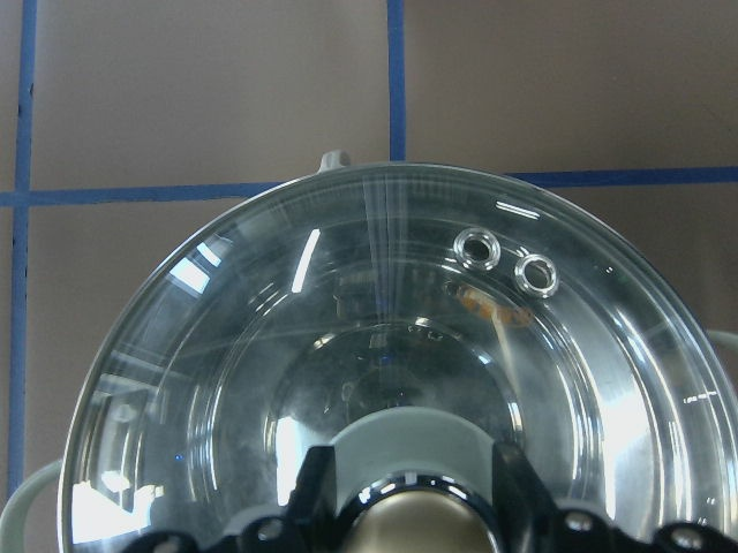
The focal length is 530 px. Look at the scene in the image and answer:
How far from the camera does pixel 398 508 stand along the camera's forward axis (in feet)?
0.431

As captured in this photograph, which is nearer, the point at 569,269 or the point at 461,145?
the point at 569,269

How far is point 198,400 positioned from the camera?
0.225m

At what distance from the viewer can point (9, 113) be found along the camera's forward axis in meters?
0.348

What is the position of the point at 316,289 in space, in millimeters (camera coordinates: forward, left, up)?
(236, 26, -7)

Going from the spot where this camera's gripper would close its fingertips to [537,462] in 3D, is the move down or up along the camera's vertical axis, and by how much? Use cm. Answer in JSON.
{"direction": "down", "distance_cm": 2.5}

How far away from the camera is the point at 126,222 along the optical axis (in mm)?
338

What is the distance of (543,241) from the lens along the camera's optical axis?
0.676 feet

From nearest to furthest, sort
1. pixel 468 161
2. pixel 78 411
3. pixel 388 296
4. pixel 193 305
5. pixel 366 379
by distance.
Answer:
pixel 78 411, pixel 193 305, pixel 388 296, pixel 366 379, pixel 468 161

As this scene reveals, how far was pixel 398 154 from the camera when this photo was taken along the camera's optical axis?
13.22 inches

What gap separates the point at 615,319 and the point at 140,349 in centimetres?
18.0

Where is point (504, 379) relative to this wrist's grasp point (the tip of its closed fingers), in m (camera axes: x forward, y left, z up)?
(0.079, -0.047, 0.012)

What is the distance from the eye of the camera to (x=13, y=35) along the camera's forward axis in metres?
0.353

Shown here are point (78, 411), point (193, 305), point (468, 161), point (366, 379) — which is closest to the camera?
point (78, 411)

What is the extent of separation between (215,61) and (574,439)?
305mm

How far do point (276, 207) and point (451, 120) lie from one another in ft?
0.560

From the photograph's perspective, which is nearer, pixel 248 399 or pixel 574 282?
pixel 574 282

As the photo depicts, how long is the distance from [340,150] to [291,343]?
0.145m

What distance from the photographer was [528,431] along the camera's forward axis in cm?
23.9

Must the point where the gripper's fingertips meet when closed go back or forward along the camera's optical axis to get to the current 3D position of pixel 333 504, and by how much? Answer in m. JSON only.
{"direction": "back", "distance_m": 0.020}

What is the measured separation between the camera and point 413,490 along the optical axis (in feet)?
0.439

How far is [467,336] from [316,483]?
0.126m

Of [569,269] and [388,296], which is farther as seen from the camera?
[388,296]

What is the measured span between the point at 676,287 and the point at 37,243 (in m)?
0.399

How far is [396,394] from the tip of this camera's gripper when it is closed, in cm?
9.9

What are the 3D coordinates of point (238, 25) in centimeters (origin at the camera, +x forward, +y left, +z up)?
(34.7, 9.0, 16.1)

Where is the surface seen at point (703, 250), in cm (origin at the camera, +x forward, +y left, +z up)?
(32.4, -20.0, 1.4)
